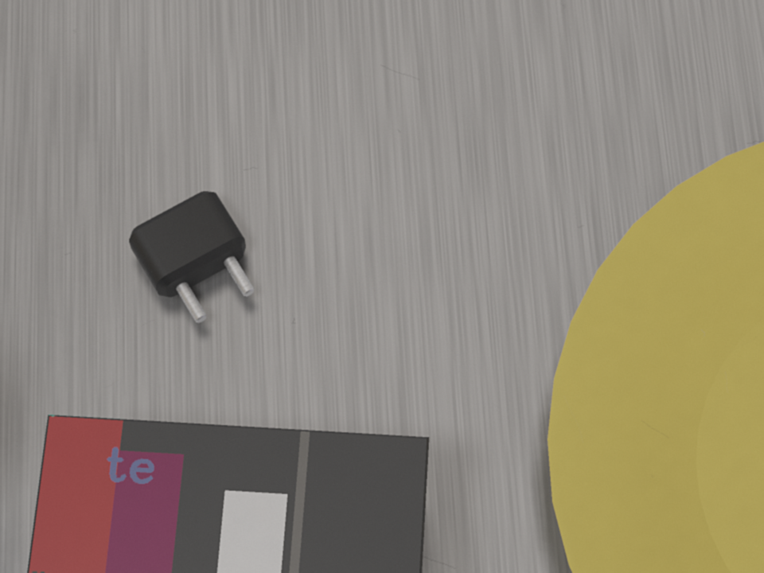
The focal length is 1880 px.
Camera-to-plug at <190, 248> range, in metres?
0.651 m.
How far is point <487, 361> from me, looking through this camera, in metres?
0.655 m.
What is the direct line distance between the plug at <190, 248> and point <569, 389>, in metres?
0.139 m.
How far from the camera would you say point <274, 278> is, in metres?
0.666 m.
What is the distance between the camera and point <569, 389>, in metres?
0.628 m.
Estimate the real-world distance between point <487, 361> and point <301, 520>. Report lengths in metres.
0.120 m.
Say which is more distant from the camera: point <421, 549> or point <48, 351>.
Point <48, 351>.
